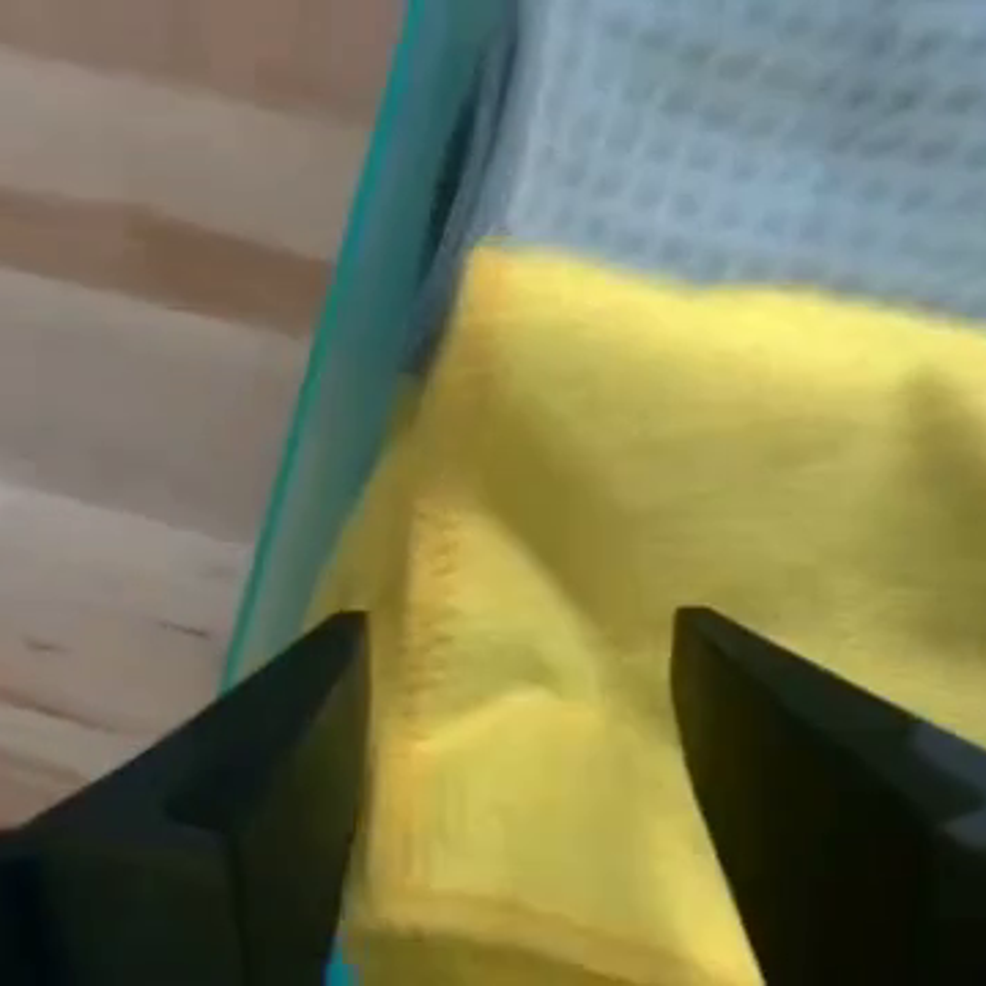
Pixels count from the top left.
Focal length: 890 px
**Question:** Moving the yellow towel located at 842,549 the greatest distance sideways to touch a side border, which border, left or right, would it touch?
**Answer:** left

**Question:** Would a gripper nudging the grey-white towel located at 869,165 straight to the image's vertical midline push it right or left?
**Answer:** left

